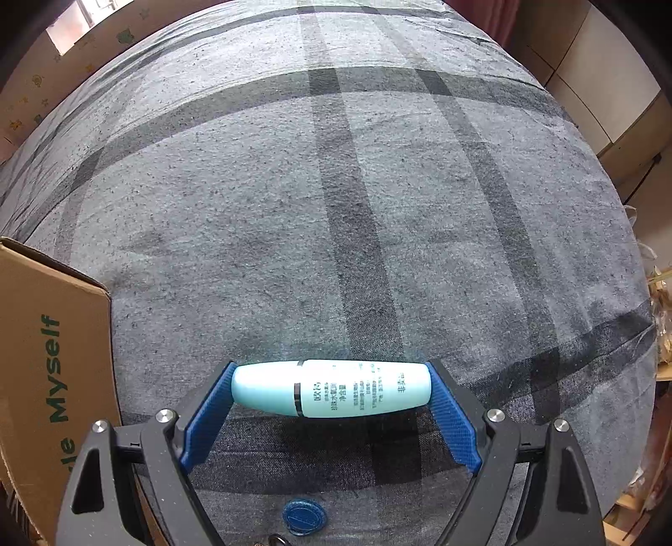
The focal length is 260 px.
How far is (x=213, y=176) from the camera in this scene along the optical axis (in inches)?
6.68

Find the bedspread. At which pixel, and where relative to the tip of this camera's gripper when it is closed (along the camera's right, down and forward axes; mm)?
[336, 189], offset (2, -104, 33)

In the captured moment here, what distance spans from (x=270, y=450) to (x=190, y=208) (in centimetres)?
17.4

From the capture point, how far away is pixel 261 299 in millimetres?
150

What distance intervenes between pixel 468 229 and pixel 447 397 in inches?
4.55

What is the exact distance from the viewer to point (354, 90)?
0.187 meters

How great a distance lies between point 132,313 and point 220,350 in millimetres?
81

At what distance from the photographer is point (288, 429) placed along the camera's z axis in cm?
13.2

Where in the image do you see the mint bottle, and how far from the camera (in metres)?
(331,388), 0.102 metres

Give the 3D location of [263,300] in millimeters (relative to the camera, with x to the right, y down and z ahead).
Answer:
(-40, 5, 150)

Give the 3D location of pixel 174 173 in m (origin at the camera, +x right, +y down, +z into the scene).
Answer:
(-0.133, -0.100, 0.173)

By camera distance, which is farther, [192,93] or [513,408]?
[192,93]

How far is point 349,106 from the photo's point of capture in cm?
18.2

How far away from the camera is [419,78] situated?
19.3cm

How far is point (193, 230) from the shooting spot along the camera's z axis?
16.0 cm

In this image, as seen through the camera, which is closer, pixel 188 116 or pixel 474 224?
pixel 474 224

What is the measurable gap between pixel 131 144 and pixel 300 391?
0.306 metres

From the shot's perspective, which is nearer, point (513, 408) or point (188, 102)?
point (513, 408)

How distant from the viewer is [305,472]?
12.5cm
